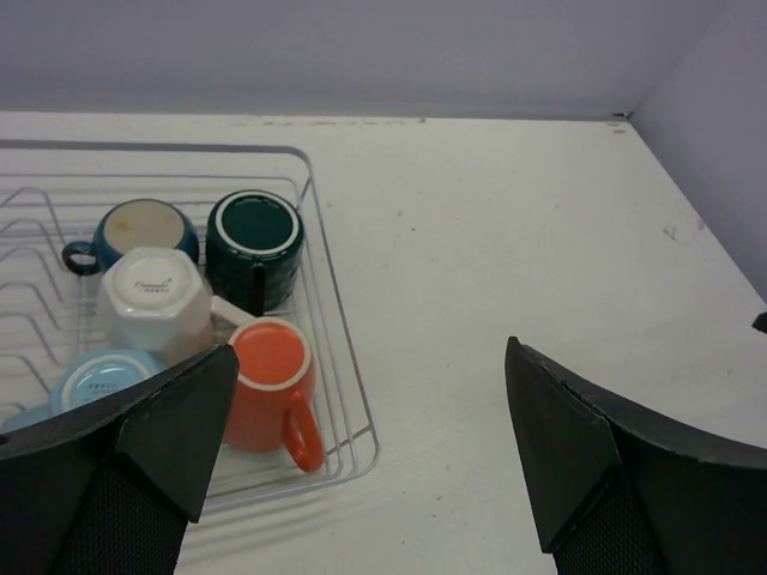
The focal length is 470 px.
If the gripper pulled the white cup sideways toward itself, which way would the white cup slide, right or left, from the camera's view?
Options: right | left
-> right
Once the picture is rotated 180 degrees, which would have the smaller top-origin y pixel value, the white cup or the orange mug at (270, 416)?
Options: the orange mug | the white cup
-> the orange mug
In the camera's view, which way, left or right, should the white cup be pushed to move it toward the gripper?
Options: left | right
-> right
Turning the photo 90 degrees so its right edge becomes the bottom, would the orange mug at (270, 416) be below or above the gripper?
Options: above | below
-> above
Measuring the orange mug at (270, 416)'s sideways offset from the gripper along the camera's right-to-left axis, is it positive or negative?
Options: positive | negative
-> positive
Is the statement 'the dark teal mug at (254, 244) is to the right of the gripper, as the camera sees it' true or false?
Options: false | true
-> false
